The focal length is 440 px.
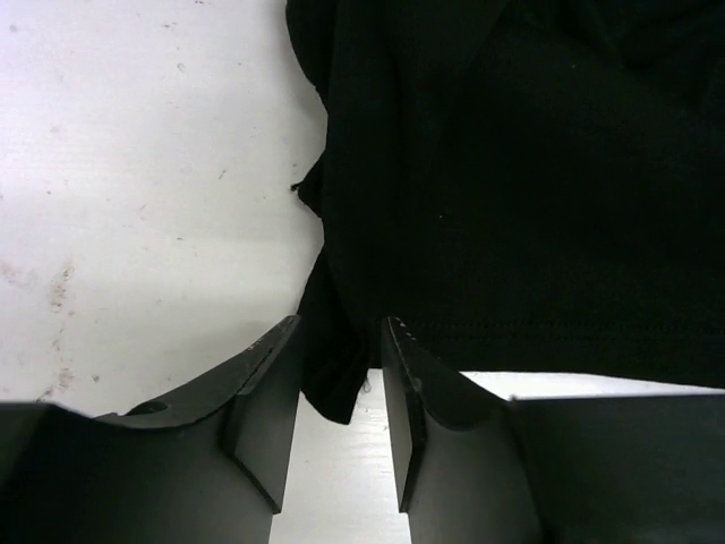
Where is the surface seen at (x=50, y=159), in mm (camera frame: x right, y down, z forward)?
(-123, -48, 177)

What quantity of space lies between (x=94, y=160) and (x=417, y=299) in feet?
0.47

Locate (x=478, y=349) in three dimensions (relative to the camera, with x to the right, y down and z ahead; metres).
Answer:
(0.052, 0.030, 0.185)

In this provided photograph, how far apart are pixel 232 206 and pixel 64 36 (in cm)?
9.4

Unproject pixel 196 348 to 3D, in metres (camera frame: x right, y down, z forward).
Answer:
(-0.066, 0.029, 0.184)

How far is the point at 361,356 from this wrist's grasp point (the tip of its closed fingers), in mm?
30

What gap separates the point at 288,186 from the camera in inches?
7.08

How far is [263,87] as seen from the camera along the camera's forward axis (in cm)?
17.7

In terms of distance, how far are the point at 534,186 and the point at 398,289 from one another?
0.07 metres

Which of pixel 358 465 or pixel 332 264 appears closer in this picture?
pixel 332 264

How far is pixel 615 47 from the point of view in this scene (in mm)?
163

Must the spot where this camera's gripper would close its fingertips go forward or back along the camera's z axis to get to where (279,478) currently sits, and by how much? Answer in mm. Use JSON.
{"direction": "back", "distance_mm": 41}

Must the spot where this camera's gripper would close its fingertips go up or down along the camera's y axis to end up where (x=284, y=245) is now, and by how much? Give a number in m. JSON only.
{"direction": "up", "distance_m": 0.030}

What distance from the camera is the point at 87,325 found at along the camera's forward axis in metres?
0.18

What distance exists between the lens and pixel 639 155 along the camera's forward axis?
0.525ft

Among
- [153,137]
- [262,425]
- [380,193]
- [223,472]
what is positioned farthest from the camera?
[153,137]

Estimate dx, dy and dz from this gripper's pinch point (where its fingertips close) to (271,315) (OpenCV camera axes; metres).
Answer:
(-0.030, -0.001, 0.034)

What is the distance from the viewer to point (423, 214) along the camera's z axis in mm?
171

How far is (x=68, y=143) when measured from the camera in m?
0.18

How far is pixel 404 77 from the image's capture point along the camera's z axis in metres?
0.14

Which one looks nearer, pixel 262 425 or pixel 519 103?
pixel 262 425

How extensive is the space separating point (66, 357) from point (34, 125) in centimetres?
9.5

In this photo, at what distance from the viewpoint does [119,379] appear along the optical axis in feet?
0.60

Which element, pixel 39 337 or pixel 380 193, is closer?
pixel 380 193

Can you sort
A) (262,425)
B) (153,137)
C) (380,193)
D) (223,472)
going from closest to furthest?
(223,472) < (262,425) < (380,193) < (153,137)

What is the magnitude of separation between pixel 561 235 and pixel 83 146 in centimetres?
19.6

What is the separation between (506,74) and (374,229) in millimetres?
72
